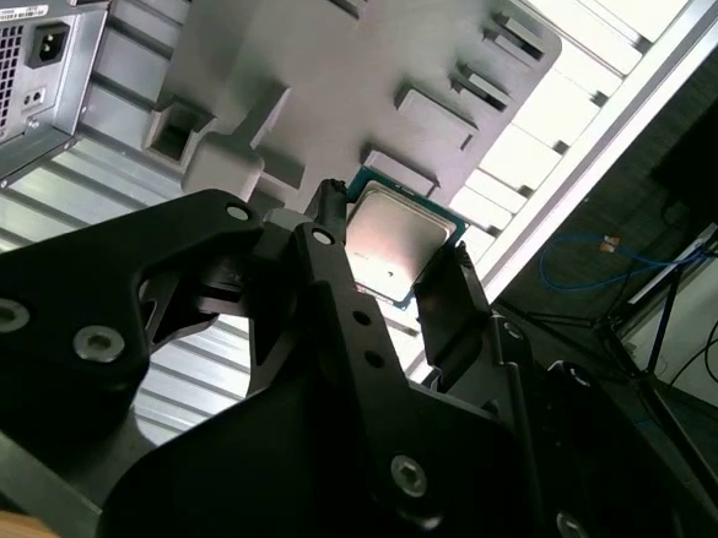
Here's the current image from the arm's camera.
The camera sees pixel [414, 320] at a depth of 44 centimetres.
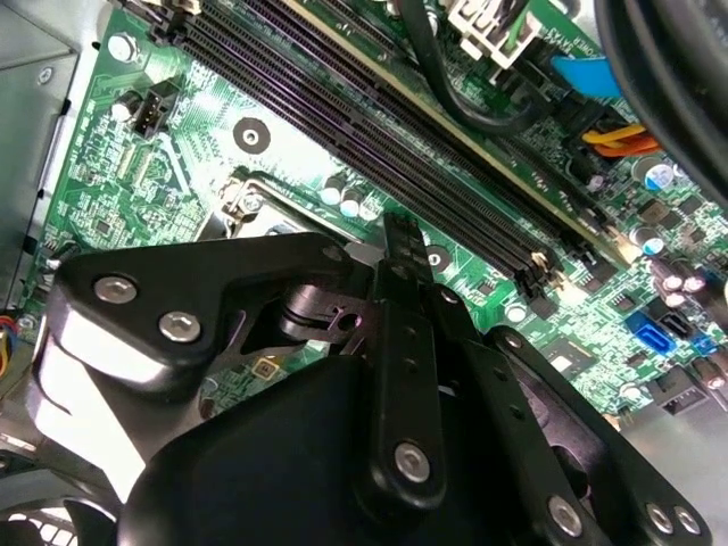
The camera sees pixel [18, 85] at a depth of 13 centimetres.
